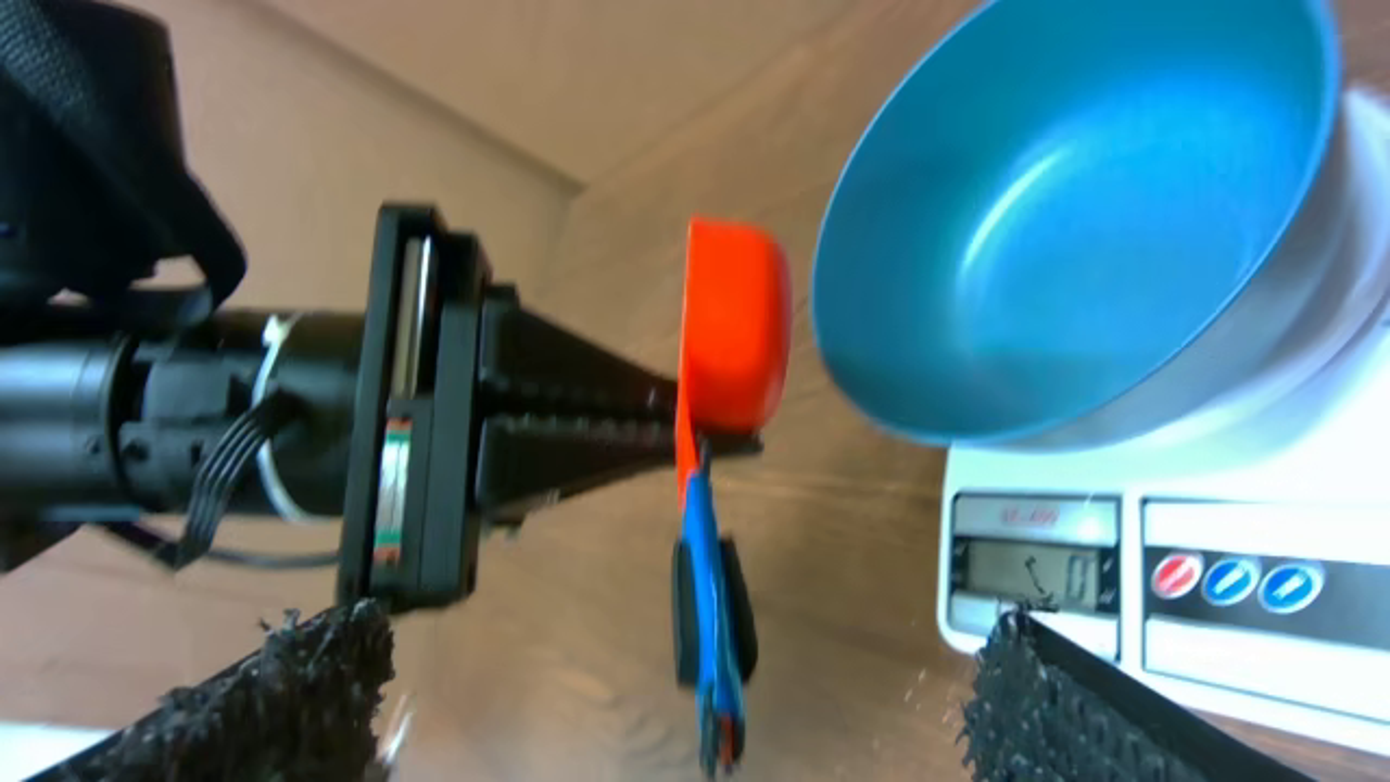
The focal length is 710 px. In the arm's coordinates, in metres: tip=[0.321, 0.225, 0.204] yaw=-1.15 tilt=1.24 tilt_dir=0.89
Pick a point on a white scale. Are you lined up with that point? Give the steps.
White scale: at (1199, 533)
Going straight down, the gripper lands at: (1278, 758)
Offset right in the image ≈ 0.009 m (measured in the arm's xy plane; from this camera angle, the point appears left of the landing spot)
Offset up in the image ≈ 0.060 m
Image right, in the arm's axes = (cos(yaw), sin(yaw)) = (cos(-1.15), sin(-1.15)) = (0.408, -0.913)
Image up, in the arm's axes = (-sin(yaw), cos(yaw)) = (0.913, 0.408)
Move = offset right * image right + offset up * image up = 0.009 * (0.408, -0.913) + 0.060 * (0.913, 0.408) = (0.058, 0.016) m
New position = tip + move = (0.321, 0.225) + (0.058, 0.016) = (0.379, 0.241) m
Length of the move = sqrt(0.058^2 + 0.016^2) = 0.060 m
Lined up (within 0.02 m)? 0.060 >= 0.02, so no
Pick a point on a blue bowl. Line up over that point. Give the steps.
Blue bowl: at (1089, 155)
Going straight down, the gripper lands at: (1278, 758)
Offset right in the image ≈ 0.030 m (measured in the arm's xy plane; from this camera angle, the point appears left of the landing spot)
Offset up in the image ≈ 0.201 m
Image right, in the arm's axes = (cos(yaw), sin(yaw)) = (cos(-1.15), sin(-1.15)) = (0.408, -0.913)
Image up, in the arm's axes = (-sin(yaw), cos(yaw)) = (0.913, 0.408)
Move = offset right * image right + offset up * image up = 0.030 * (0.408, -0.913) + 0.201 * (0.913, 0.408) = (0.196, 0.055) m
New position = tip + move = (0.321, 0.225) + (0.196, 0.055) = (0.517, 0.280) m
Length of the move = sqrt(0.196^2 + 0.055^2) = 0.204 m
Lined up before moving (within 0.02 m)? 0.204 >= 0.02, so no
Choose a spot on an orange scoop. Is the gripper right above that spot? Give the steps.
Orange scoop: at (735, 324)
Going straight down, the gripper lands at: (1278, 758)
Offset right in the image ≈ -0.027 m
Offset up in the image ≈ 0.089 m
Image right, in the arm's axes = (cos(yaw), sin(yaw)) = (cos(-1.15), sin(-1.15)) = (0.408, -0.913)
Image up, in the arm's axes = (-sin(yaw), cos(yaw)) = (0.913, 0.408)
Move = offset right * image right + offset up * image up = -0.027 * (0.408, -0.913) + 0.089 * (0.913, 0.408) = (0.070, 0.061) m
New position = tip + move = (0.321, 0.225) + (0.070, 0.061) = (0.391, 0.286) m
Length of the move = sqrt(0.070^2 + 0.061^2) = 0.093 m
Lined up (within 0.02 m)? 0.093 >= 0.02, so no
